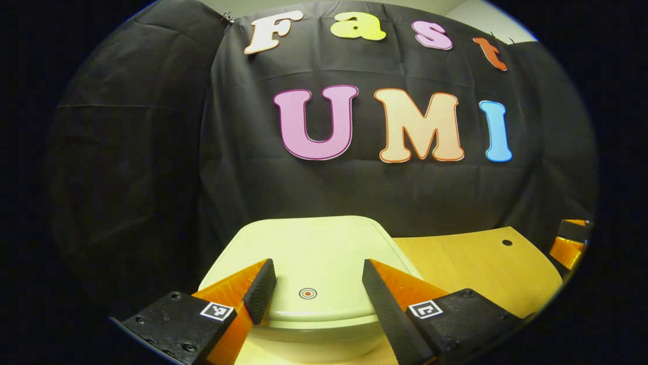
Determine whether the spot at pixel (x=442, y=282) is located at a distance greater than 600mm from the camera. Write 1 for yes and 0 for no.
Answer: 0
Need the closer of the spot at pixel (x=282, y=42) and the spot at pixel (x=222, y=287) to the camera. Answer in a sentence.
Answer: In this photo, of the spot at pixel (x=282, y=42) and the spot at pixel (x=222, y=287), the one closer to the camera is the spot at pixel (x=222, y=287).
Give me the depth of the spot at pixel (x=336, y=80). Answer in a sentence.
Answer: Measured from the camera, the spot at pixel (x=336, y=80) is 577mm away.
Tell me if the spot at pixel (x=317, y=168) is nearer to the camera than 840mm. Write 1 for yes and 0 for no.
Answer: 1
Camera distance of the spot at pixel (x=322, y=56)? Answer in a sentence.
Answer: The scene depth at the spot at pixel (x=322, y=56) is 559mm.
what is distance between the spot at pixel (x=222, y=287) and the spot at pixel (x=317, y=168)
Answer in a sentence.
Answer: Going straight from the spot at pixel (x=222, y=287) to the spot at pixel (x=317, y=168) covers 590mm.
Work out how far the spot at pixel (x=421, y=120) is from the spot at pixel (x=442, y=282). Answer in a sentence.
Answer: From the spot at pixel (x=421, y=120) to the spot at pixel (x=442, y=282) it is 583mm.
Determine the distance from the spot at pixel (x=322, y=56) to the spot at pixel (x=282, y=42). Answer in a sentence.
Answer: The Euclidean distance from the spot at pixel (x=322, y=56) to the spot at pixel (x=282, y=42) measures 203mm.
